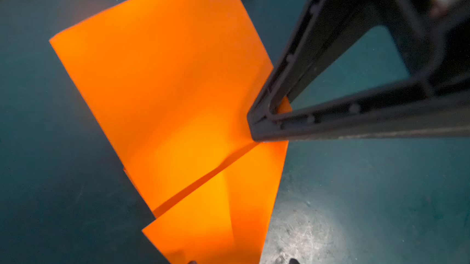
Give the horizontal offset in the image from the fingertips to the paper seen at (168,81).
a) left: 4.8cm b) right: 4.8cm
a

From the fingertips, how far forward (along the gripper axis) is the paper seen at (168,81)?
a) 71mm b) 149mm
a

